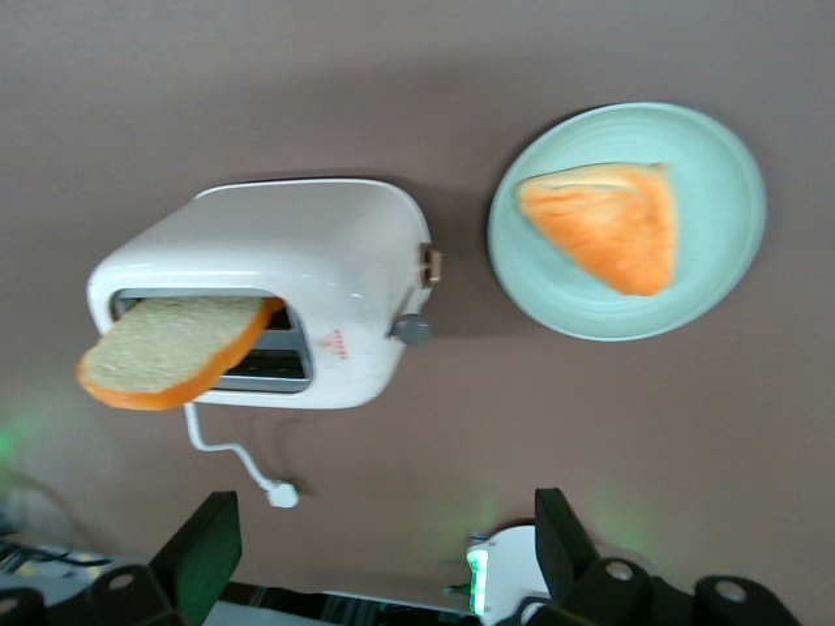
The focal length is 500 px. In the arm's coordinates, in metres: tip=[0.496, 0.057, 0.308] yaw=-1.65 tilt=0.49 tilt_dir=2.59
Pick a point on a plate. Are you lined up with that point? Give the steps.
Plate: at (714, 172)
Where the gripper would land: (499, 180)
Error right in the picture ~ 0.159 m
Error up in the picture ~ 0.016 m
Picture right, in the arm's axes = (cos(yaw), sin(yaw)) = (cos(-1.65), sin(-1.65)) = (-0.079, -0.997)
Picture up, in the arm's axes = (-sin(yaw), cos(yaw)) = (0.997, -0.079)
Move = error right * picture right + error up * picture up = 0.159 * (-0.079, -0.997) + 0.016 * (0.997, -0.079) = (0.003, -0.160) m
Goal = tip + move = (0.496, 0.057) + (0.003, -0.160) = (0.499, -0.103) m
Distance to move = sqrt(0.003**2 + (-0.160)**2) = 0.160 m
Lined up (within 0.02 m)? 0.160 >= 0.02, so no
